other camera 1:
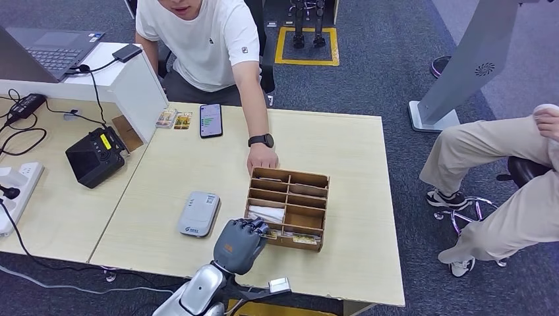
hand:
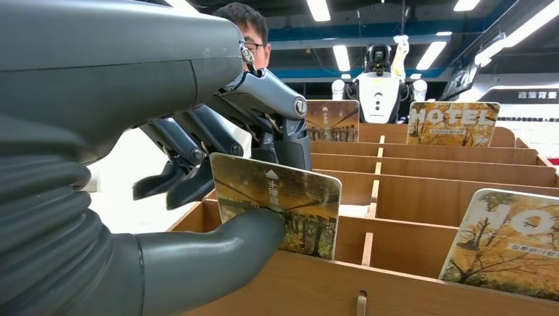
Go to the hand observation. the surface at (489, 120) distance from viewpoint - 7.9 inches
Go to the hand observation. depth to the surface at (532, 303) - 3.8 inches
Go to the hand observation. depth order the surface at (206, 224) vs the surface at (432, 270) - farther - The surface at (206, 224)
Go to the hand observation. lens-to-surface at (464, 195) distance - 6.8 inches
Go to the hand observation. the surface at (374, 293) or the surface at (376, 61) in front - The surface at (374, 293)
